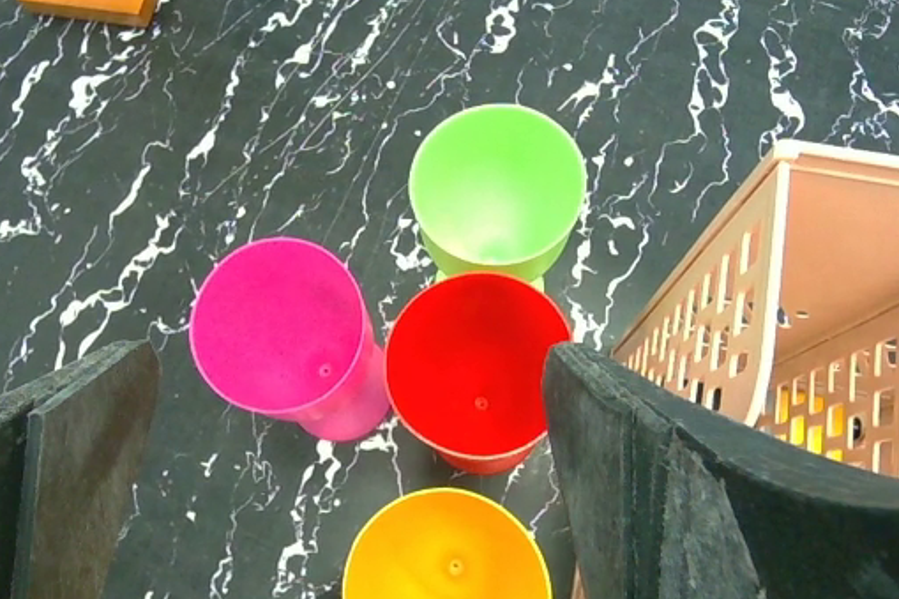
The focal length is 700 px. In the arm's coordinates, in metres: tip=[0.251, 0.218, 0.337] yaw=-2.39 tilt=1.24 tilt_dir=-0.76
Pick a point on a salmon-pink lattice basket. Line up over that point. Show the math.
Salmon-pink lattice basket: pixel (804, 290)
Spot straight below the gripper: (443, 475)
Offset right in the image ≈ 0.165 m
Offset up in the image ≈ 0.058 m
Image right, in the arm's axes = (cos(yaw), sin(yaw)) = (cos(-2.39), sin(-2.39)) = (-0.731, -0.683)
Image up, in the arm's axes = (-sin(yaw), cos(yaw)) = (0.683, -0.731)
Move = offset right × image right + offset up × image up = 0.165 × (-0.731, -0.683) + 0.058 × (0.683, -0.731) = (-0.081, -0.155) m
New position = tip + move = (0.251, 0.218) + (-0.081, -0.155) = (0.170, 0.063) m
Distance to move = √((-0.081)² + (-0.155)²) = 0.175 m
Lined up already (within 0.02 m)? 0.175 ≥ 0.02, so no
